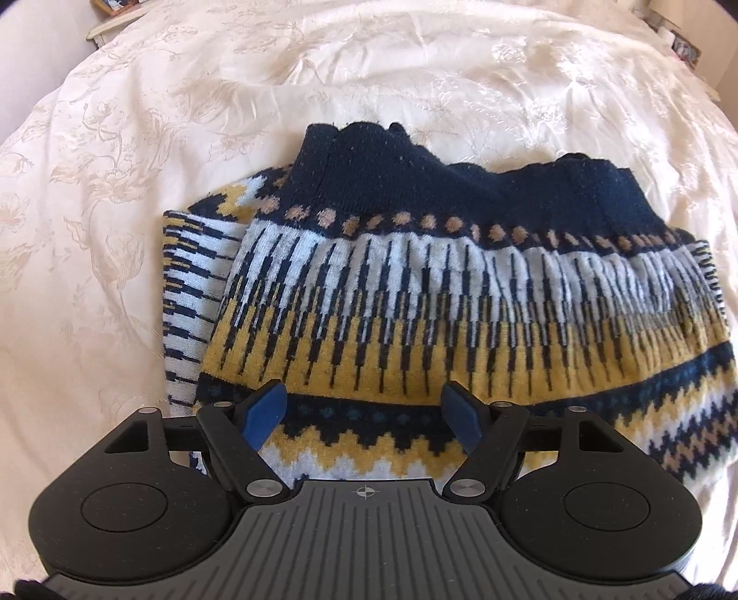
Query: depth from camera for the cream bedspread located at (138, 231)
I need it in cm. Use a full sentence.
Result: Looking through the camera, the cream bedspread located at (138, 231) is about 19.7cm away.
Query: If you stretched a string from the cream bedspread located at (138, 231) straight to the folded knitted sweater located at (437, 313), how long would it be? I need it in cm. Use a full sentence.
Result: In the real scene, the cream bedspread located at (138, 231) and the folded knitted sweater located at (437, 313) are separated by 20.5cm, point to point.
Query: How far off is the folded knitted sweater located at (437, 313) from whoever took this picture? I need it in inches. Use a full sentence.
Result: The folded knitted sweater located at (437, 313) is at a depth of 7.0in.
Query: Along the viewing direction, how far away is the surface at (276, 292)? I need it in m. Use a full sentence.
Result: In camera coordinates, the surface at (276, 292) has a depth of 0.176m.
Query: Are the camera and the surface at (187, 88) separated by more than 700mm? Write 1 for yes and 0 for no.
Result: 0
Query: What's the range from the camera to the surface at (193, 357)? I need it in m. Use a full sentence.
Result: From where the picture was taken, the surface at (193, 357) is about 0.164m away.
